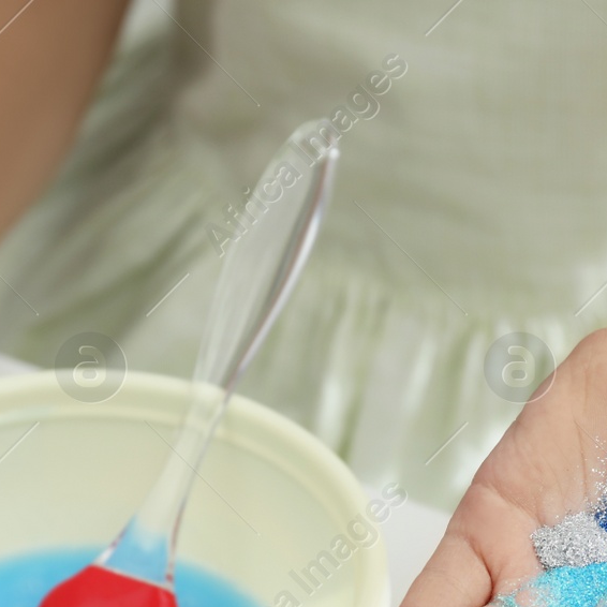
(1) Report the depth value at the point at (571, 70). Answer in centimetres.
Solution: 89.6
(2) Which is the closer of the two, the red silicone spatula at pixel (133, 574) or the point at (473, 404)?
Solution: red silicone spatula at pixel (133, 574)
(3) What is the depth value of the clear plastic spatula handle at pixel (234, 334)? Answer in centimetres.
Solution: 75.4
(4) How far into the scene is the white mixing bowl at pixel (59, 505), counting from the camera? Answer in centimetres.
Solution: 77.2
